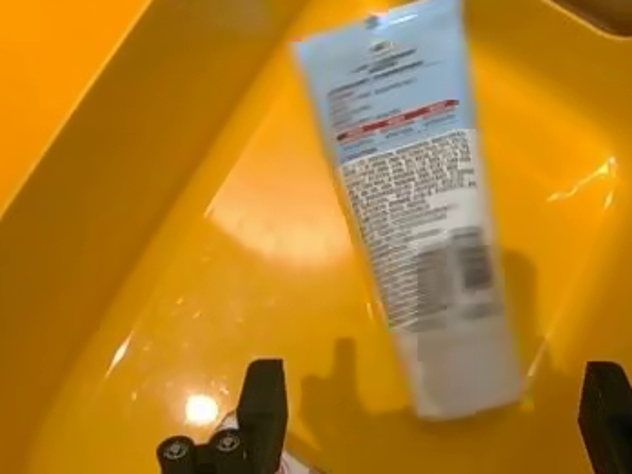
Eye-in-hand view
* **depth to the deep yellow handled bin at pixel (169, 226):** 31.9cm
* **depth of the spot at (391, 440):** 31.6cm
* **3D dist the deep yellow handled bin at pixel (169, 226) to the spot at (572, 424):** 19.1cm
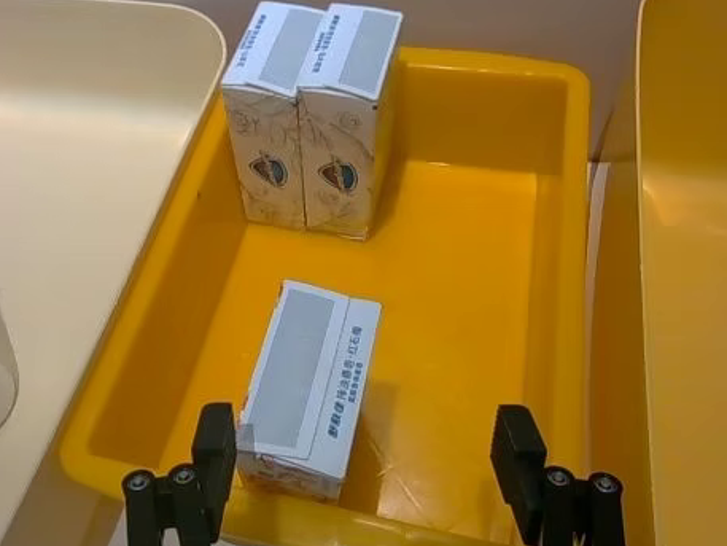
* **depth to the lone carton at pixel (311, 382):** 19.1cm
* **depth of the spot at (143, 494):** 14.1cm
* **3D dist the small yellow tray at pixel (484, 239) to the spot at (433, 42):** 10.7cm
